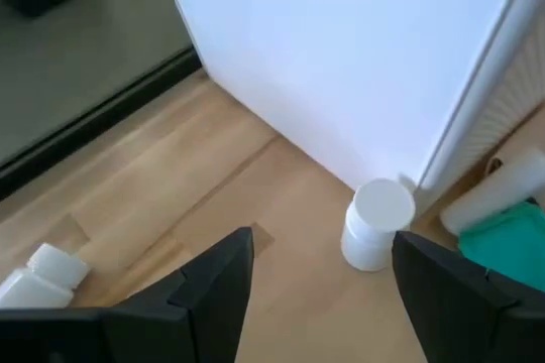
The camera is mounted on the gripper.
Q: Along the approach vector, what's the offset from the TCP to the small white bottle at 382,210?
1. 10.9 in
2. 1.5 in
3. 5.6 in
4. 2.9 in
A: 4
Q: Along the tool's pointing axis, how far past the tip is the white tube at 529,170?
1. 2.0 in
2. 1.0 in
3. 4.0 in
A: 3
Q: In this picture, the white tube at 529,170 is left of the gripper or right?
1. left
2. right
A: 2
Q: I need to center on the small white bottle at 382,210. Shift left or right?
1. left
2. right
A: 2
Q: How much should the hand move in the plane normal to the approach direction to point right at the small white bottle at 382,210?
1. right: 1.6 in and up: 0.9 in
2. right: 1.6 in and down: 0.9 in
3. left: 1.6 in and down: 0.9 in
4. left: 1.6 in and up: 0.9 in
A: 2
